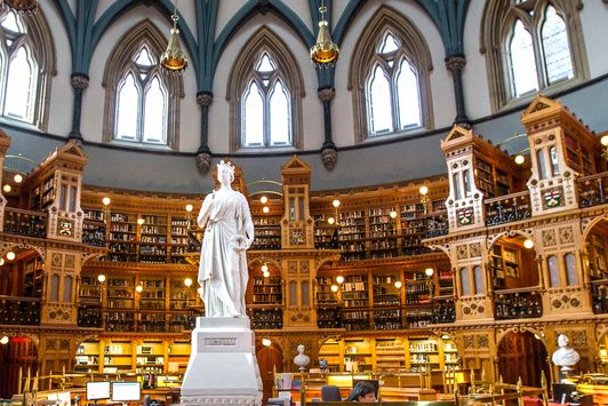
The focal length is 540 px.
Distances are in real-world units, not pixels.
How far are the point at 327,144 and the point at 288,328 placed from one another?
732cm

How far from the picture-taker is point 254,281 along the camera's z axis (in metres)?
18.8

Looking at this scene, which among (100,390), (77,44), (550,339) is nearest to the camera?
(100,390)

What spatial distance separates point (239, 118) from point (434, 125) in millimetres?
7368

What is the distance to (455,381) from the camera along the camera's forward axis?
478 centimetres

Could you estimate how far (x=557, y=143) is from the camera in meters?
14.7

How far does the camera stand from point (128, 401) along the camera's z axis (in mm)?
9108

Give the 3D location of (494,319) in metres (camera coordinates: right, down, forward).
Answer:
(4.96, 3.13, 14.61)

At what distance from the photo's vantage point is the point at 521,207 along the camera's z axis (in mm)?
15199

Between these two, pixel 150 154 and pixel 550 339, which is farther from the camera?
pixel 150 154

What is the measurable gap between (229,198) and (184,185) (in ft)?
40.0

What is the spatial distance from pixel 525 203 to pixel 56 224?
1321cm

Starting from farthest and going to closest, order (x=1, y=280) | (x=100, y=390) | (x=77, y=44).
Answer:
(x=77, y=44)
(x=1, y=280)
(x=100, y=390)

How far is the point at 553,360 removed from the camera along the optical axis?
12253 mm

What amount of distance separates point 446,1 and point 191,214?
38.0 ft

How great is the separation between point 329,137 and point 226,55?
5426 mm

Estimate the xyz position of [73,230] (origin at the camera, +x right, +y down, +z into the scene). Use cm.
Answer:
(-697, 83, 1564)

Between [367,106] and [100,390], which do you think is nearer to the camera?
[100,390]

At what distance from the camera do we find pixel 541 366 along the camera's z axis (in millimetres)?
16040

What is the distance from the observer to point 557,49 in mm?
18676

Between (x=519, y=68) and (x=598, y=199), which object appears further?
(x=519, y=68)

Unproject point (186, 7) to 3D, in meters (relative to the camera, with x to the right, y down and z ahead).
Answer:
(-4.76, -7.69, 22.01)

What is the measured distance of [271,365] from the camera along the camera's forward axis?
17749 millimetres
